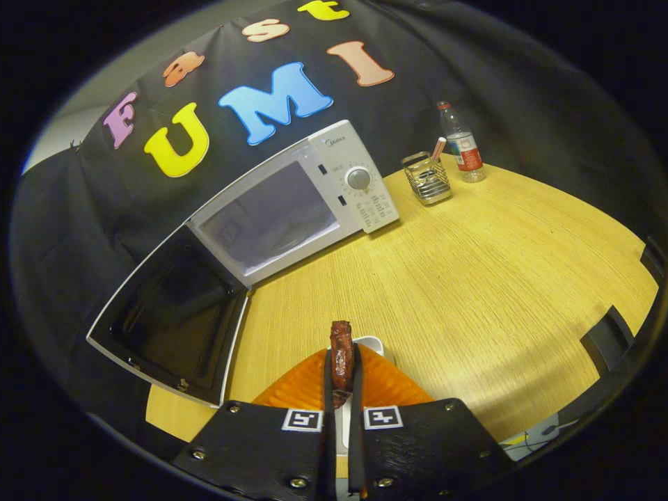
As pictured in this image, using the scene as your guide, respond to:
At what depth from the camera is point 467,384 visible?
0.155 meters

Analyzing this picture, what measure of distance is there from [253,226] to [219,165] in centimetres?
42.0

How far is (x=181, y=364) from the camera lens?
9.49 inches

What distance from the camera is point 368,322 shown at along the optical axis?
28.7cm

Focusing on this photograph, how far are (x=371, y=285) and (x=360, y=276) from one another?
33mm

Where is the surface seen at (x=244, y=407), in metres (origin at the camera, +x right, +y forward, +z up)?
(-0.036, 0.062, -0.068)

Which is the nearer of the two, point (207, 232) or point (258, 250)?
point (207, 232)

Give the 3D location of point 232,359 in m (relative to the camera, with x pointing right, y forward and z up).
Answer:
(-0.187, 0.337, -0.222)

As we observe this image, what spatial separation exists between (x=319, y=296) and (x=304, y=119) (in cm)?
65.9

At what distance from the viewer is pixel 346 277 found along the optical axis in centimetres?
38.3

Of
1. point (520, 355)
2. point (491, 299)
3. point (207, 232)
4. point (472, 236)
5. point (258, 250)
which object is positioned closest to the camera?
point (520, 355)

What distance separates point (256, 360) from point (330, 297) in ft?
0.584

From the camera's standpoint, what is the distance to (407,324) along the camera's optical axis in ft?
0.835

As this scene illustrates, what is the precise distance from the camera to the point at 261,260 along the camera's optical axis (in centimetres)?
52.5

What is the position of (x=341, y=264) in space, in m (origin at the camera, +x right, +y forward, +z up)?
(0.013, 0.422, -0.029)

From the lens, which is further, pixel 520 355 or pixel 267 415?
pixel 520 355

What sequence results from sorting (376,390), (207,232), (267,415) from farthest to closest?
(207,232) → (376,390) → (267,415)

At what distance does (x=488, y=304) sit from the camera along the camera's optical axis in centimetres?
21.4

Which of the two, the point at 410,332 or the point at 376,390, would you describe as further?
the point at 410,332

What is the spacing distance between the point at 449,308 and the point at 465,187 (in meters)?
0.332

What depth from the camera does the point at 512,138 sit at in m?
0.459

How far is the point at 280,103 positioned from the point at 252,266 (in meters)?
0.626

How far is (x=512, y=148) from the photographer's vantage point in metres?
0.489
